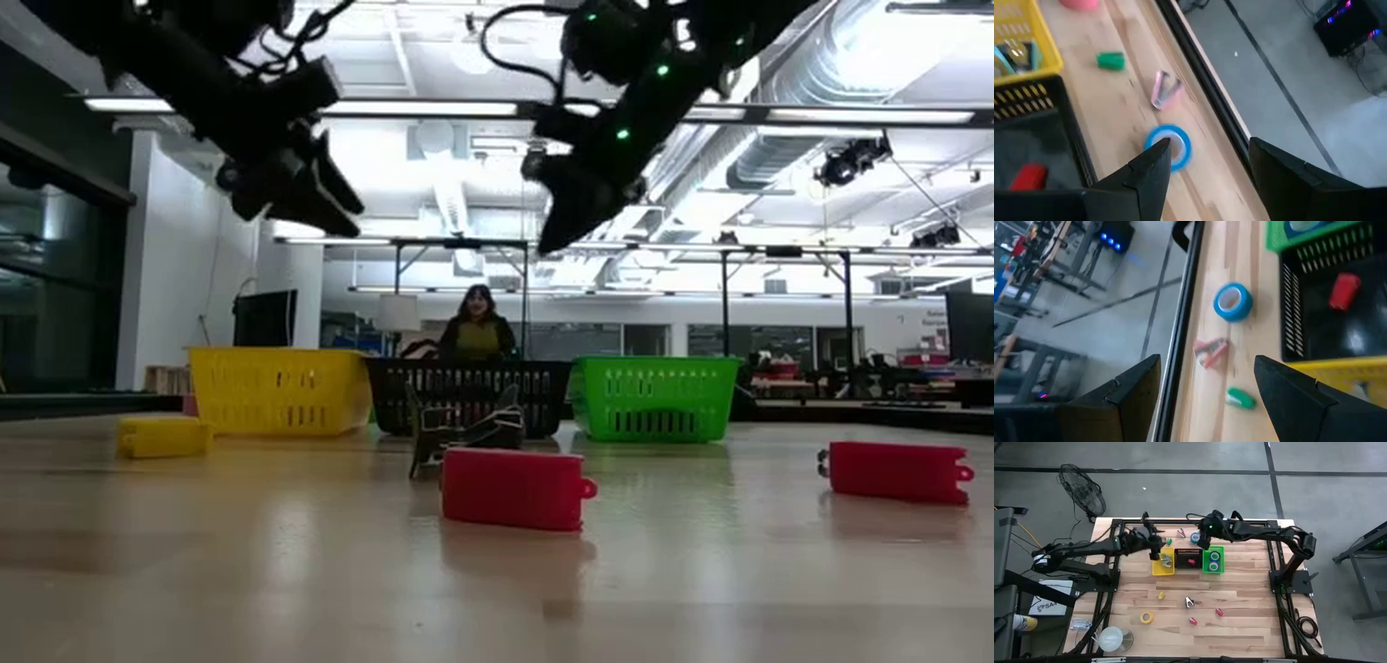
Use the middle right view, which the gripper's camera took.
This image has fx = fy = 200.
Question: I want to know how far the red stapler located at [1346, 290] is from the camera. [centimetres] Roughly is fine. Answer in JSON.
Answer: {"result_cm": 22}

